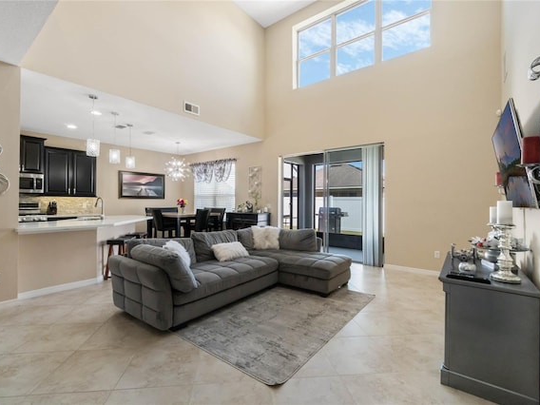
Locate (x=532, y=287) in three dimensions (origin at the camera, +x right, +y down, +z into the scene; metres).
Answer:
(1.62, 0.53, 1.66)

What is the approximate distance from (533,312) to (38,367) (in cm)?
337

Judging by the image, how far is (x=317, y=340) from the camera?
2.35 meters

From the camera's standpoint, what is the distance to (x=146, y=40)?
4.24 metres

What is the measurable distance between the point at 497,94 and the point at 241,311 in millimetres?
4780

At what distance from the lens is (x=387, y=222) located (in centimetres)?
494

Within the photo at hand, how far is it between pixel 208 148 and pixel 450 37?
5.97 metres

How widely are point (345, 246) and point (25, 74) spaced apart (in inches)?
244

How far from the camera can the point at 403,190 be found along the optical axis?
15.6 feet

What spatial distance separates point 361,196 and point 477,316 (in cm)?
372

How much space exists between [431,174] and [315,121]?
8.34ft

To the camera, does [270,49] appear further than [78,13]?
Yes

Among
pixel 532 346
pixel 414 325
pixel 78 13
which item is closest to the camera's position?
pixel 532 346

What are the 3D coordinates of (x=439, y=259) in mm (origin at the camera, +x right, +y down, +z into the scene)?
(2820, 944, 4427)

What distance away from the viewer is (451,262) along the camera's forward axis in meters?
2.33

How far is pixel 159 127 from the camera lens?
555 cm

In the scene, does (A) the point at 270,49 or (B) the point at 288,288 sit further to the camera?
(A) the point at 270,49

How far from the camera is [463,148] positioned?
166 inches

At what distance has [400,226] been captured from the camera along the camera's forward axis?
4.81 m

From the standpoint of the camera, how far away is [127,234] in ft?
14.8

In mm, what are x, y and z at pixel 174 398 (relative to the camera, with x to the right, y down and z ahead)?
(-610, 1250, 1633)

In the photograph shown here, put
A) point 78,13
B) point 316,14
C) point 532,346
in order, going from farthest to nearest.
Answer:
point 316,14 → point 78,13 → point 532,346

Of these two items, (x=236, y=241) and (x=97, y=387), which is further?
(x=236, y=241)
